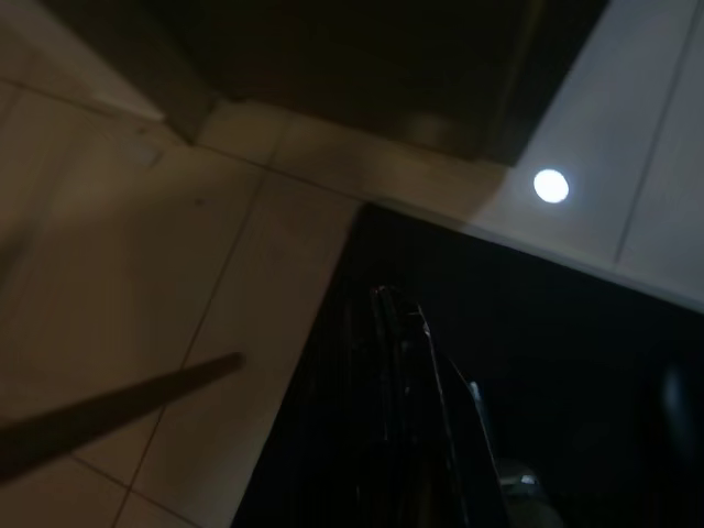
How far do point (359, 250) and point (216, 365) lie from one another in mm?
313

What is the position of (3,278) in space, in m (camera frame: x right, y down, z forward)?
(-0.709, 0.028, 0.886)

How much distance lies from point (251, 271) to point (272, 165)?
20.9 cm

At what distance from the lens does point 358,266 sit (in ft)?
2.589

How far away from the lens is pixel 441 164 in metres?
0.796

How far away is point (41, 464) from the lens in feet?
1.300

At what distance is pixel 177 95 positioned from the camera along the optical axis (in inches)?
30.83

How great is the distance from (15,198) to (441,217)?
87.6 cm

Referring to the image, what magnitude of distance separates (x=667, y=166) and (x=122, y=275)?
994 mm

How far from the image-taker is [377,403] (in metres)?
0.071

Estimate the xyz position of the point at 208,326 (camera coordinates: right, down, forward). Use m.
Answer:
(-0.265, 0.113, 0.811)

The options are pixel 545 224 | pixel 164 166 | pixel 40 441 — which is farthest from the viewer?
pixel 164 166

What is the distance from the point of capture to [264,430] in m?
0.758

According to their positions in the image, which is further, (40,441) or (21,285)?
(21,285)

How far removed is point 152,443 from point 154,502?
0.097 m

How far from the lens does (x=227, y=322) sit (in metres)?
0.808

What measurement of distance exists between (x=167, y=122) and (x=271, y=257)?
308 mm

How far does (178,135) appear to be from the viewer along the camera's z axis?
0.838 metres

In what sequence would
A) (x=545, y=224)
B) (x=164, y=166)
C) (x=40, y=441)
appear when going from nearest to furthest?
(x=40, y=441) < (x=545, y=224) < (x=164, y=166)

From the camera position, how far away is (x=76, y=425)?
0.430m

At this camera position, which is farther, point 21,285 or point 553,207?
point 21,285

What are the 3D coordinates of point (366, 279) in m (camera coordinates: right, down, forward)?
(0.027, 0.026, 0.782)

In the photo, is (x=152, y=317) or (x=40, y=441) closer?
(x=40, y=441)
